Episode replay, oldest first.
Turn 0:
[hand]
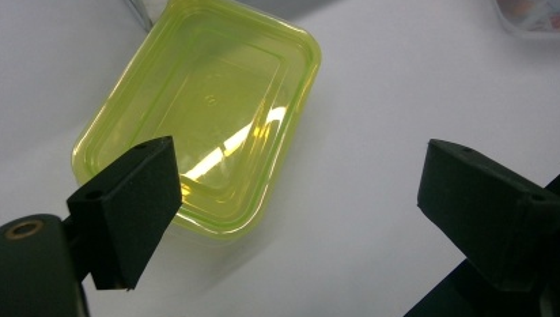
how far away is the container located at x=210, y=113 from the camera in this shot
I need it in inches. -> 8.4
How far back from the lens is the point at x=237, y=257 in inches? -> 7.8
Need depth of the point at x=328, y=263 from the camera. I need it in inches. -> 8.1
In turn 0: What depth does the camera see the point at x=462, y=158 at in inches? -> 3.3
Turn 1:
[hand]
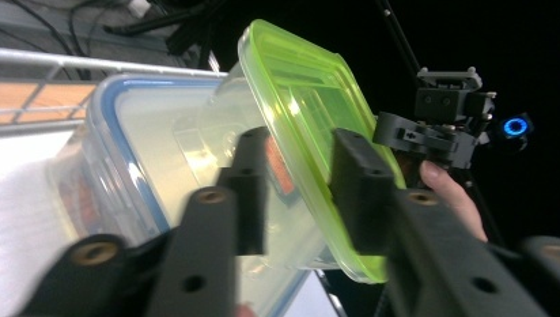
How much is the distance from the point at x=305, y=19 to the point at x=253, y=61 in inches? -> 51.7
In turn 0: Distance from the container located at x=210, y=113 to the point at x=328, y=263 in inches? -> 5.3
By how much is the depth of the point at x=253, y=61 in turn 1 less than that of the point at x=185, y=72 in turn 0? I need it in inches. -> 3.0
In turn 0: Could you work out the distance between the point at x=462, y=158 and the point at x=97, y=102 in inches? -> 9.3
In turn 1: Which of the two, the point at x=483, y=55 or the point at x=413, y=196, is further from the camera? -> point at x=483, y=55
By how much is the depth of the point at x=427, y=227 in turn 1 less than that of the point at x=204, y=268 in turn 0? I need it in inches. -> 5.0
